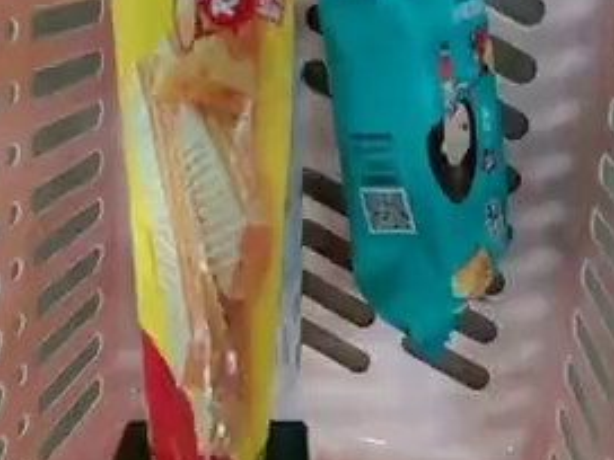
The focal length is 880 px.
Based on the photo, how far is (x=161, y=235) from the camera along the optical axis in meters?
0.125

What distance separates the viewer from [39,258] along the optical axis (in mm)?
252

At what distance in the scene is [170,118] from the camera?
12.1cm

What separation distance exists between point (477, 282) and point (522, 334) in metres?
0.058

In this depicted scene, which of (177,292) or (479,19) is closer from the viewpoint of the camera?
(177,292)

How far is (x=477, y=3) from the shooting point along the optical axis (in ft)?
0.818

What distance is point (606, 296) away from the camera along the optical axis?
0.821 feet

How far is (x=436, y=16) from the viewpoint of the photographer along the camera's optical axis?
0.234m

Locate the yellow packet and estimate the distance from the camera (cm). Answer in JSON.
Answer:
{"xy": [204, 172], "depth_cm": 12.2}

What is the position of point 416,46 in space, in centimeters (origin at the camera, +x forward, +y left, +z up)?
(22.8, -2.9, 4.8)

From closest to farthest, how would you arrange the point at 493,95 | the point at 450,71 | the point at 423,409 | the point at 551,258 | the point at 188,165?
1. the point at 188,165
2. the point at 450,71
3. the point at 493,95
4. the point at 551,258
5. the point at 423,409

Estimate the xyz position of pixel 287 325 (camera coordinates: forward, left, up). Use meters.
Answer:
(0.180, 0.004, -0.019)

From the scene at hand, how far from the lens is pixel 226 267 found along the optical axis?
0.126 metres

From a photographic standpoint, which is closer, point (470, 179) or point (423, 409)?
point (470, 179)

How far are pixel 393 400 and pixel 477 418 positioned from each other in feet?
0.097

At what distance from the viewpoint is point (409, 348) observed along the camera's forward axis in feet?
1.026

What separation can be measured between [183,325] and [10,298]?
0.131 m

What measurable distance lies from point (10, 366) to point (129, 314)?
82 millimetres
